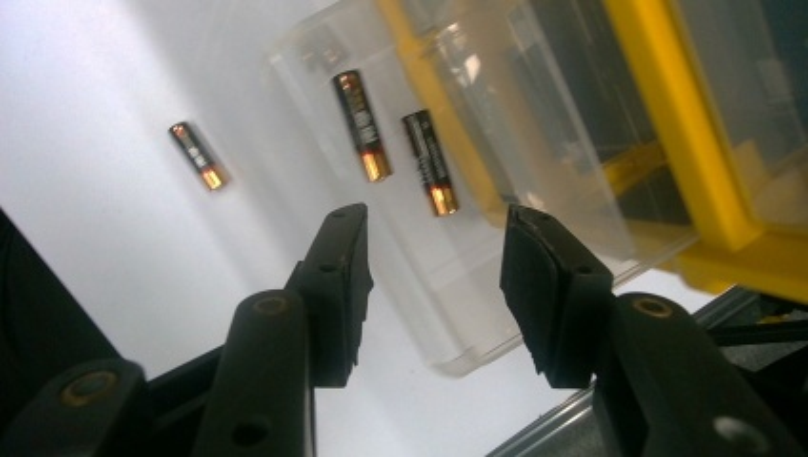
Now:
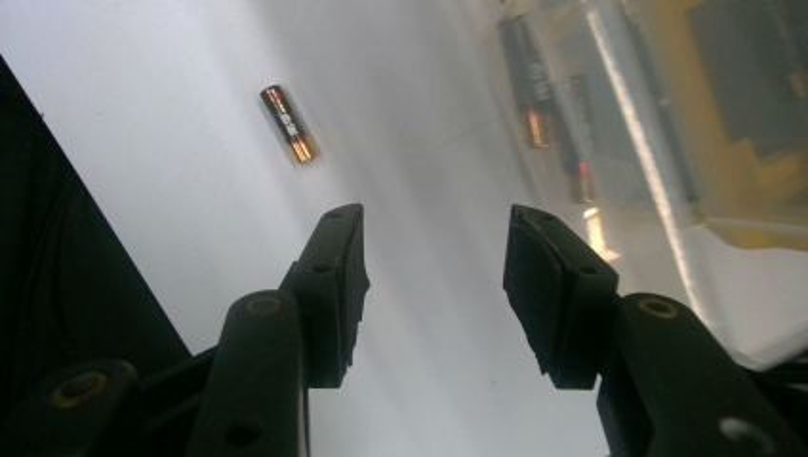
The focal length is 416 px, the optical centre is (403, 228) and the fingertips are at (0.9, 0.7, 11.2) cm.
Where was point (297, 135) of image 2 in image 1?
[207, 166]
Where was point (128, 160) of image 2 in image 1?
[53, 198]
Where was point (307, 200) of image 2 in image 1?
[224, 223]
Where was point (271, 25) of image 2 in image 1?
[174, 66]
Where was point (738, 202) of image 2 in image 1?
[563, 210]
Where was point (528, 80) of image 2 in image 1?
[356, 127]
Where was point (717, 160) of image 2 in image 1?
[542, 176]
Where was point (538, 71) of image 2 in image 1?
[363, 118]
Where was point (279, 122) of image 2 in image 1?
[188, 155]
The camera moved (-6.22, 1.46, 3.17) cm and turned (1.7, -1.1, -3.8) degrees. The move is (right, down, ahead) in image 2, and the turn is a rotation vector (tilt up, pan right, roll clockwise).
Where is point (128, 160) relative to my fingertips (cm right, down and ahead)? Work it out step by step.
Same point in image 1: (53, 198)
Lens distortion: small
Corrected for the turn = (53, 198) rotated by (-1.7, 1.1, 3.8) degrees = (70, 188)
Parallax in x = 70 − 128 = -58 px
Pixels from centre = 70 − 403 = -333 px
Depth = (focal length × move right − pixels from centre × move ahead) ÷ parallax = (416 × (-6.22) − (-333) × 3.17) ÷ (-58) = (-2587.52 − (-1055.61)) ÷ (-58) = -1531.91 ÷ (-58) = 26.4 cm
Right of the camera = (x − centre x) × depth ÷ focal length = (128 − 403) × 26.4 ÷ 416 = -17.5 cm
Down from the camera = (y − centre y) × depth ÷ focal length = (160 − 228) × 26.4 ÷ 416 = -4.3 cm
Offset = (right, down, depth) − fingertips = (-17.5, -4.3, 26.4) − (0.9, 0.7, 11.2) = (-18.4, -5.0, 15.2) cm
Between the fingers? no
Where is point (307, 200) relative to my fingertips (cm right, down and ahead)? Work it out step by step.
Same point in image 1: (224, 223)
Lens distortion: small
Corrected for the turn = (224, 223) rotated by (-1.7, 1.1, 3.8) degrees = (234, 224)
Parallax in x = 234 − 307 = -73 px
Pixels from centre = 234 − 403 = -169 px
Depth = (focal length × move right − pixels from centre × move ahead) ÷ parallax = (416 × (-6.22) − (-169) × 3.17) ÷ (-73) = (-2587.52 − (-535.73)) ÷ (-73) = -2051.79 ÷ (-73) = 28.1 cm
Right of the camera = (x − centre x) × depth ÷ focal length = (307 − 403) × 28.1 ÷ 416 = -6.5 cm
Down from the camera = (y − centre y) × depth ÷ focal length = (200 − 228) × 28.1 ÷ 416 = -1.9 cm
Offset = (right, down, depth) − fingertips = (-6.5, -1.9, 28.1) − (0.9, 0.7, 11.2) = (-7.4, -2.6, 16.9) cm
Between the fingers? no
